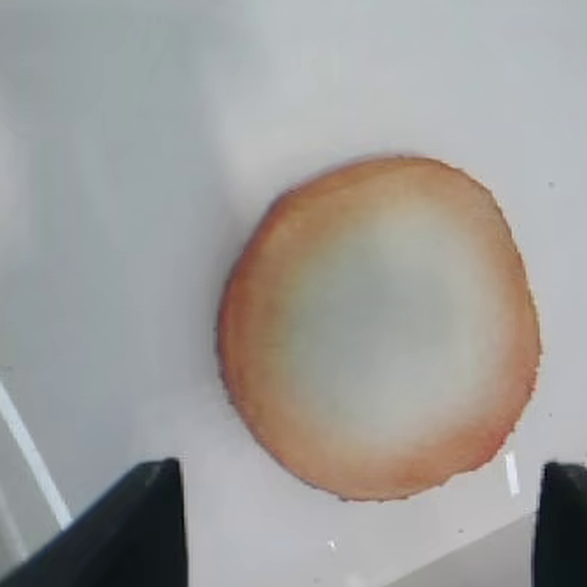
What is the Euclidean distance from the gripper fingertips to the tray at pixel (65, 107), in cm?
12.9
